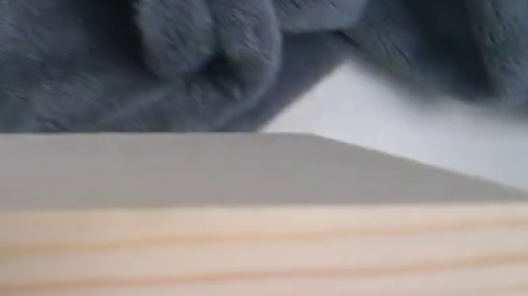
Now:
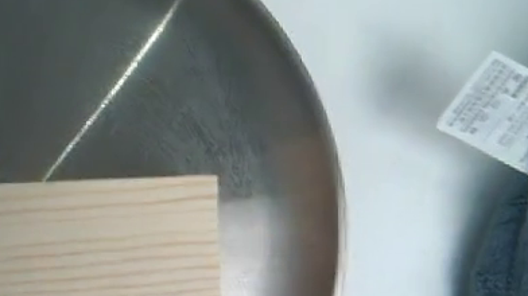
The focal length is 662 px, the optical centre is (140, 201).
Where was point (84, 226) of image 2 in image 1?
out of view
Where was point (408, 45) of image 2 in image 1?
out of view
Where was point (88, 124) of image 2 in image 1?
out of view
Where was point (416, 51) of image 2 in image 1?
out of view
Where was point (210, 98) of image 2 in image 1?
out of view
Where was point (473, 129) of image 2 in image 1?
out of view
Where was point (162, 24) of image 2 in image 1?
out of view
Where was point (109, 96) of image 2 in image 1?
out of view
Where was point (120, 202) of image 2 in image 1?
out of view
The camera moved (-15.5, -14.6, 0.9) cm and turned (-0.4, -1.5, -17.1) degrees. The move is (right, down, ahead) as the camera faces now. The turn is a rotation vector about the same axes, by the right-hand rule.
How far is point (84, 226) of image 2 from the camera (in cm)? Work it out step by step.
Same point in image 1: out of view, so can't triangulate
Depth by eye ≈ 17.1 cm
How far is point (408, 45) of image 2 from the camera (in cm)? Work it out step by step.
Same point in image 1: out of view, so can't triangulate
Depth by eye ≈ 25.6 cm
